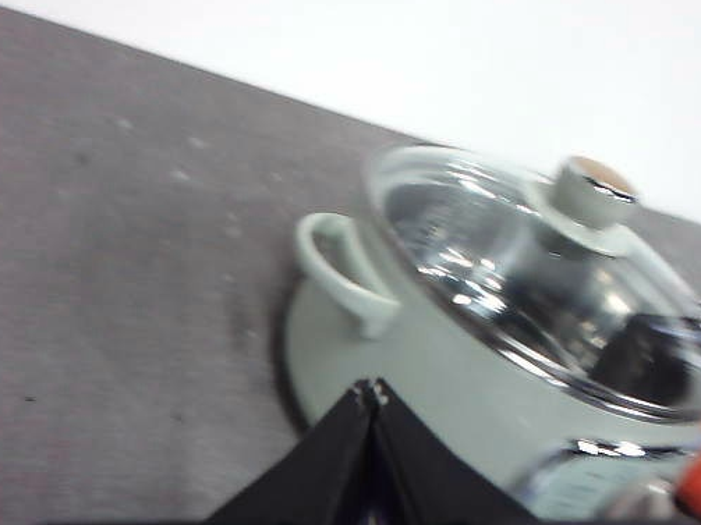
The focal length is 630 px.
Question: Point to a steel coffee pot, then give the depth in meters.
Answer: not in the image

Question: At which pixel can you see the large pale sage-green pot, and how far away, in meters?
Answer: x=431, y=371, 0.29 m

